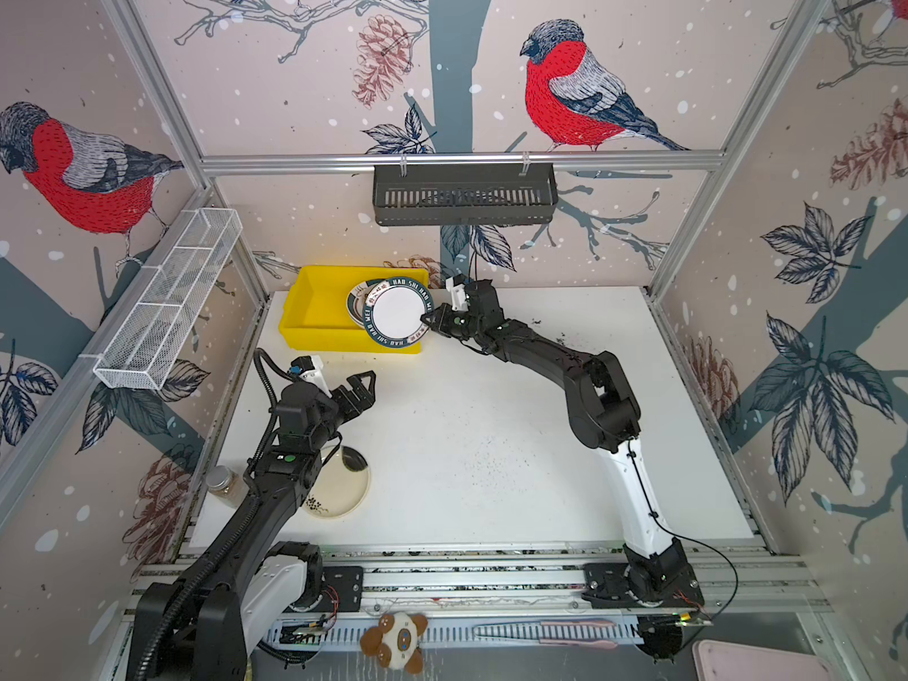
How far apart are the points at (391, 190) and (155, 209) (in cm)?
49.4
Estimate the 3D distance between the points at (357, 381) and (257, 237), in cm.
63.1
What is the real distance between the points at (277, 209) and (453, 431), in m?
0.731
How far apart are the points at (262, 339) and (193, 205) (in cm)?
38.1
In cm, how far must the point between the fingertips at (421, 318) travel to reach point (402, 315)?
5.5
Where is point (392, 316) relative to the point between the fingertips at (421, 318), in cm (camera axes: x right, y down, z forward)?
-7.2, -0.5, 2.4
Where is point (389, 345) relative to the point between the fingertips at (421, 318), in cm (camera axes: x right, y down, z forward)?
-7.8, 6.6, -0.8
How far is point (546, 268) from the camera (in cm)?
125.0
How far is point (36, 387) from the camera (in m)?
0.590
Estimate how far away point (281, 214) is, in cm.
109.6
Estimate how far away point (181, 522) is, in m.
0.874
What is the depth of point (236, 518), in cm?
50.7
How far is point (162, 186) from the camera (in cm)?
86.6
